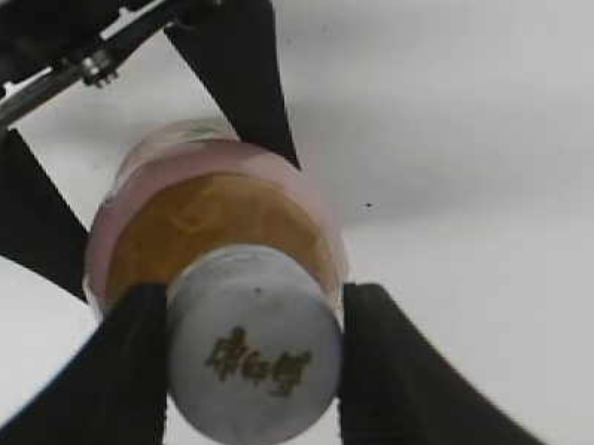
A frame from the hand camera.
the point at (43, 49) vs the cap at (253, 363) nearer	The cap at (253, 363)
depth difference (the point at (69, 174) farther than the point at (165, 322))	202 mm
range to the point at (139, 73)	314 mm
the point at (209, 171) or the point at (241, 17) in front	The point at (209, 171)
the cap at (253, 363)–the point at (563, 176) distance	289 mm
the point at (563, 176) distance from viewpoint	364 mm
3D distance between the point at (69, 174) and the point at (165, 322)	220 mm
